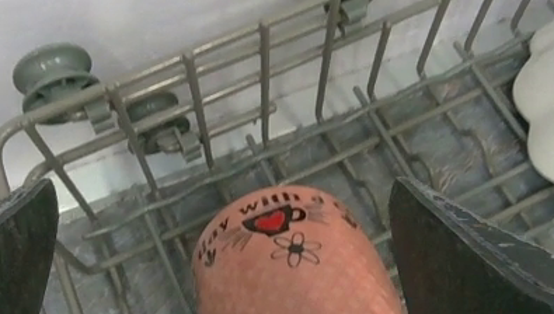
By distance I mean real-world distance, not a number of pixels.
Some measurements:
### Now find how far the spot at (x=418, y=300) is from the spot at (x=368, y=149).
16.9 cm

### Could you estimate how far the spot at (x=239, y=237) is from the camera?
20.4 cm

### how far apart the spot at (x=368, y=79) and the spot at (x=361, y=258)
12.7 cm

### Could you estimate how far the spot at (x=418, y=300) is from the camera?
13.2 cm

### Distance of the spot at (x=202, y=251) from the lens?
21.9 cm

